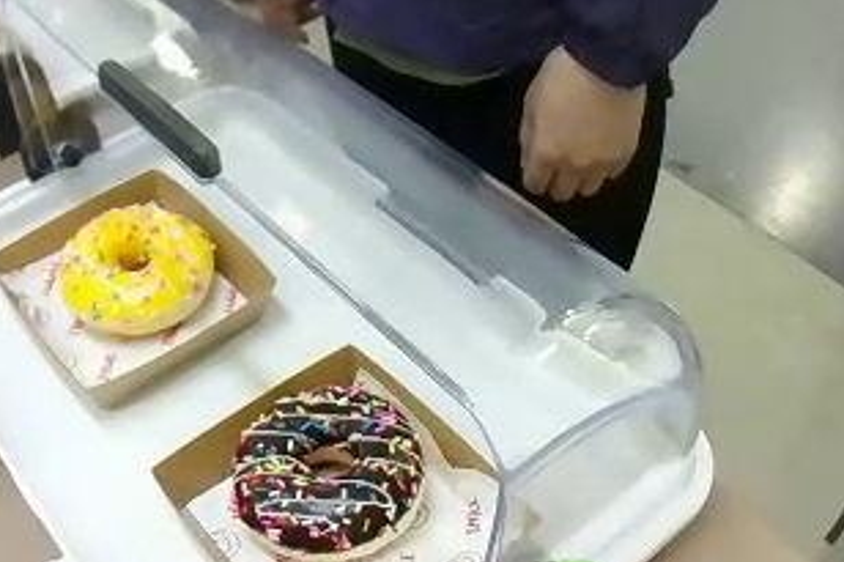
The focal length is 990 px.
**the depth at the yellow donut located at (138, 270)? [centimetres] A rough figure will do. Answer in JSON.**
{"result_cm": 61}

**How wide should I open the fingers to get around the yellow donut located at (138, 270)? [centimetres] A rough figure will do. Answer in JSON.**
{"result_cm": 9}

